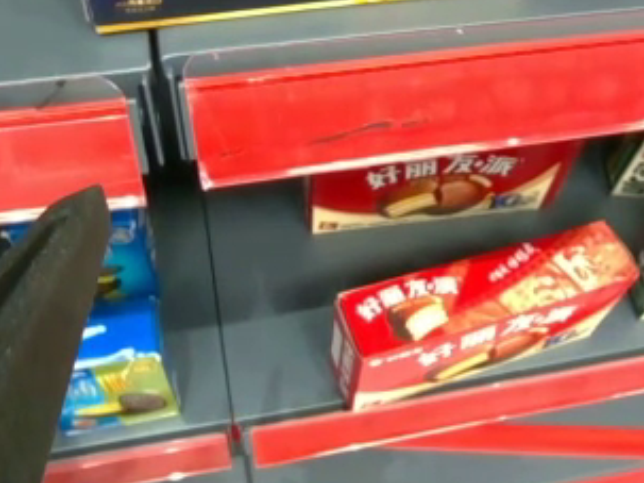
Operator: Between point (341,56) and point (158,437), which is nearer the lens?
Robot: point (341,56)
Operator: Estimate how far from the lens point (417,30) is. Measure in metres. Roughly is fine. Number only.
Robot: 0.24
Operator: What is the depth value of the red snack box seen at (481,311)? Measure in metres. Roughly is fine. Number only.
Robot: 0.52
Operator: Would you say point (92,5) sits under 0.3 m away from the camera? Write 1 for yes and 0 for no.
Robot: 1
Operator: Now find how far the red snack box seen at (481,311) is from point (470,194). Measure in metres. Roughly is fine. Number only.
Robot: 0.17
Operator: Is point (470,194) nearer the camera than point (402,315), or is it the reverse?
Robot: point (402,315)
Operator: How distant is point (549,335) from point (402,315)? Measure in metres. Roughly is fine. Number only.
Robot: 0.15
Operator: How far is point (549,335) from where the picture was taken? Measure in metres. Roughly is fine. Number only.
Robot: 0.57
